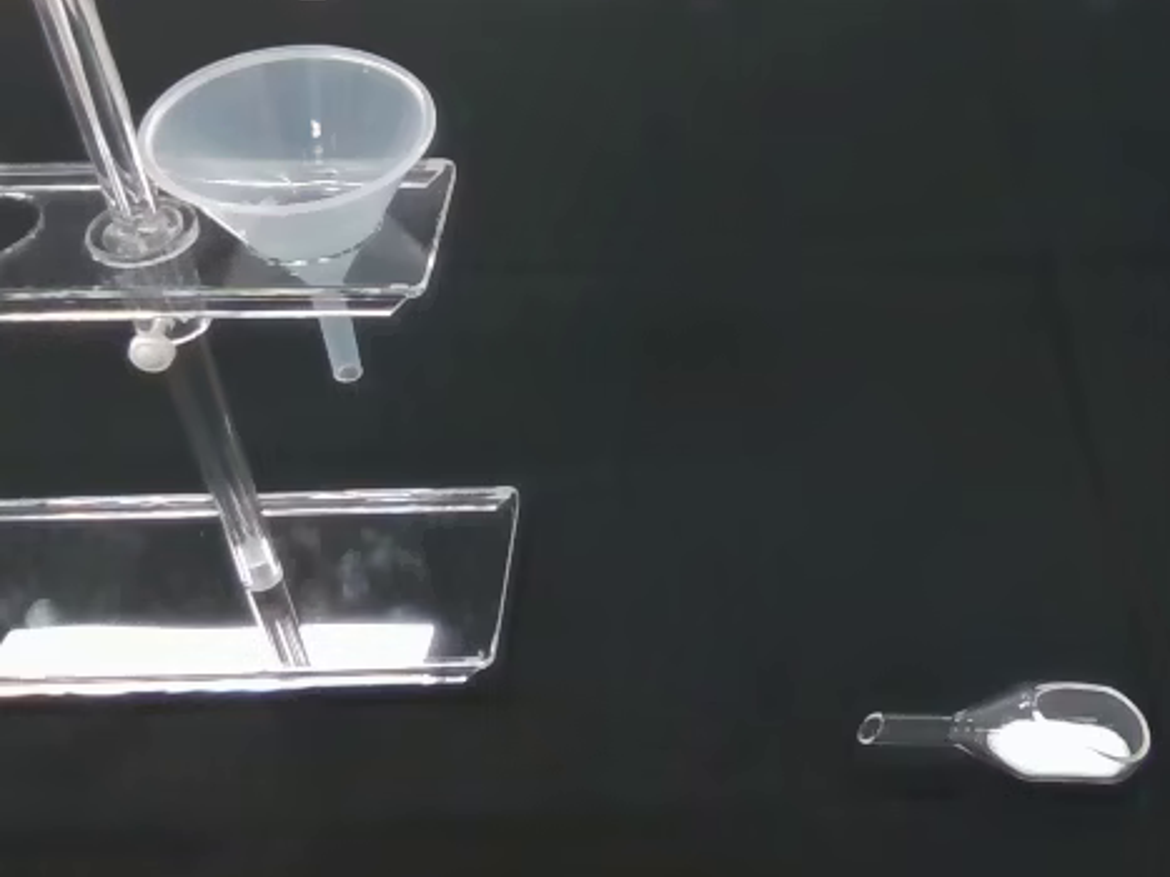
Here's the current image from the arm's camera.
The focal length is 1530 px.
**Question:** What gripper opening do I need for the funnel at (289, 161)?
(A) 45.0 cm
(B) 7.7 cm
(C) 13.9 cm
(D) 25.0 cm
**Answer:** (B) 7.7 cm

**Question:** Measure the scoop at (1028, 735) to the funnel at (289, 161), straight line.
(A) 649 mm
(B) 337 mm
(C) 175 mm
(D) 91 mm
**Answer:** (B) 337 mm

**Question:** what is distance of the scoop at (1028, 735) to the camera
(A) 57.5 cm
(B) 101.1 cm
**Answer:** (A) 57.5 cm

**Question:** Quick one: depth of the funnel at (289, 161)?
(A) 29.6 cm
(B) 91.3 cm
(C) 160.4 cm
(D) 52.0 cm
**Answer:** (D) 52.0 cm

